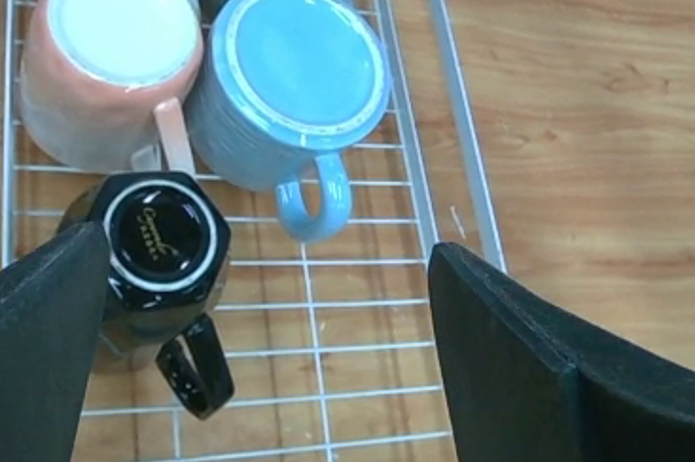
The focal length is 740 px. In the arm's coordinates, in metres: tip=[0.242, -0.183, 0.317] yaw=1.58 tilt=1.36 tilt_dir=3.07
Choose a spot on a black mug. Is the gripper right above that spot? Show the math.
Black mug: at (156, 250)
Spot straight below the gripper: (71, 429)
Gap right in the image: about 0.005 m
Gap up in the image: about 0.051 m
Image right, in the arm's axes = (cos(yaw), sin(yaw)) = (cos(1.58), sin(1.58)) = (-0.009, 1.000)
Image up, in the arm's axes = (-sin(yaw), cos(yaw)) = (-1.000, -0.009)
Move = gap right * image right + gap up * image up = 0.005 * (-0.009, 1.000) + 0.051 * (-1.000, -0.009) = (-0.051, 0.005) m
New position = tip + move = (0.242, -0.183) + (-0.051, 0.005) = (0.191, -0.178) m
Distance to move = sqrt((-0.051)^2 + 0.005^2) = 0.051 m
Lined up (within 0.02 m)? 0.051 >= 0.02, so no
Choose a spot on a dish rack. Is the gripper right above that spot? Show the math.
Dish rack: at (358, 345)
Spot straight below the gripper: (71, 429)
Gap right in the image: about 0.176 m
Gap up in the image: about 0.063 m
Image right, in the arm's axes = (cos(yaw), sin(yaw)) = (cos(1.58), sin(1.58)) = (-0.009, 1.000)
Image up, in the arm's axes = (-sin(yaw), cos(yaw)) = (-1.000, -0.009)
Move = gap right * image right + gap up * image up = 0.176 * (-0.009, 1.000) + 0.063 * (-1.000, -0.009) = (-0.065, 0.175) m
New position = tip + move = (0.242, -0.183) + (-0.065, 0.175) = (0.177, -0.008) m
Distance to move = sqrt((-0.065)^2 + 0.175^2) = 0.187 m
Lined up (within 0.02 m)? 0.187 >= 0.02, so no
